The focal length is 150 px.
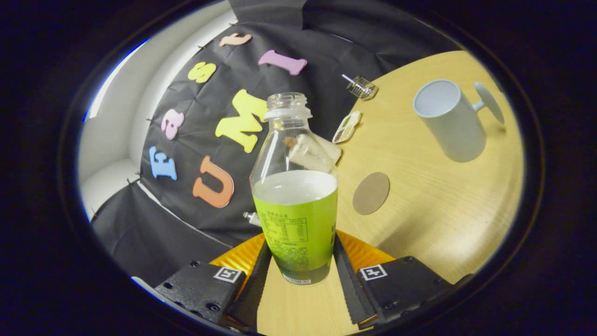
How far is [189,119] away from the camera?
0.684 metres

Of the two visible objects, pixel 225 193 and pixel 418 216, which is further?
pixel 225 193

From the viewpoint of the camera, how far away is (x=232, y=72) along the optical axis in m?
0.629

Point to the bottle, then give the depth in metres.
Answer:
(295, 196), 0.087 metres

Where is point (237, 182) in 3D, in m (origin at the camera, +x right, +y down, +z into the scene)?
(-0.365, 0.074, 0.786)

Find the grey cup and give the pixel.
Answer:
(450,119)

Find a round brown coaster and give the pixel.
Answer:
(371, 192)

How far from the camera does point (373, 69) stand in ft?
2.053

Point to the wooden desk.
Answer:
(443, 210)

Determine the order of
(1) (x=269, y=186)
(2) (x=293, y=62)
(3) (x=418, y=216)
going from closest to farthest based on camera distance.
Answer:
(1) (x=269, y=186), (3) (x=418, y=216), (2) (x=293, y=62)

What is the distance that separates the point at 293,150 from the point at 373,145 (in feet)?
1.193

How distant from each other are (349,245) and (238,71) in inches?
39.76

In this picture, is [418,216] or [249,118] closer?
[418,216]

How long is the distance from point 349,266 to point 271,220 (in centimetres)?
6.5

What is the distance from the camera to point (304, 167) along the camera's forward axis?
0.299 feet

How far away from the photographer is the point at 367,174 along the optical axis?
333 mm

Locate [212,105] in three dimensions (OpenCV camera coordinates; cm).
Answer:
(-53.1, -44.2, 68.1)

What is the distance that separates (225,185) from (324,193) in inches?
33.07

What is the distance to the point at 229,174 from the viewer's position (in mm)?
779

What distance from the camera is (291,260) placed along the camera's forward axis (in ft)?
0.337

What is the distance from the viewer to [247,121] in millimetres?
720
